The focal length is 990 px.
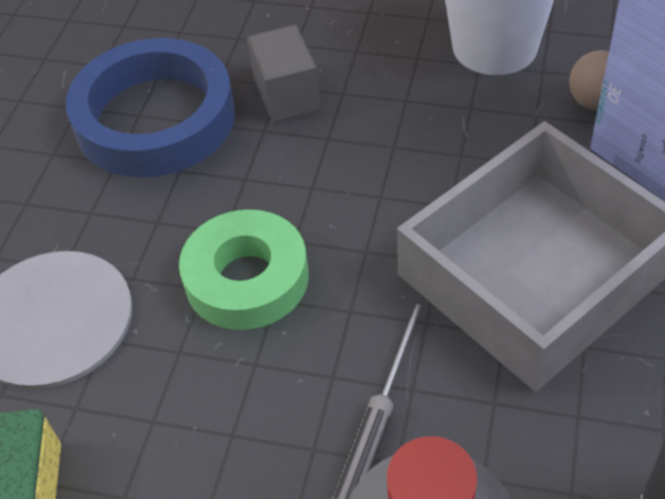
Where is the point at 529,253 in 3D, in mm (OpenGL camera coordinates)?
(112, -3, -557)

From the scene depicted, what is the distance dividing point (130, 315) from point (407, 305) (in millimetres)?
153

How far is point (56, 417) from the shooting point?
51.6 centimetres

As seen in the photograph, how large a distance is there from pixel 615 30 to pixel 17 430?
370 millimetres

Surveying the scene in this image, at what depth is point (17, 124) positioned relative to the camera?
65.4 centimetres

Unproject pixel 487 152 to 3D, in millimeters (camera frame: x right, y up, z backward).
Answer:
(96, 60, -611)

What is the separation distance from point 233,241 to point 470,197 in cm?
13.6

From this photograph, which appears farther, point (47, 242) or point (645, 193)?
point (47, 242)

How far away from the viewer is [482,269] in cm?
55.2

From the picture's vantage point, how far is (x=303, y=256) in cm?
54.6

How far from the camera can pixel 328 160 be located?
0.62 metres

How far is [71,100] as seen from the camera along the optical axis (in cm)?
63.0

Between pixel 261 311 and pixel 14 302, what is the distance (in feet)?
0.47

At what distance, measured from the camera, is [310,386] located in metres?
0.52

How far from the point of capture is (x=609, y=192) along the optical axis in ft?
1.80

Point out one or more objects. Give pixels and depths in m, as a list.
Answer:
- block [284,72]: 0.613 m
- coaster [49,320]: 0.549 m
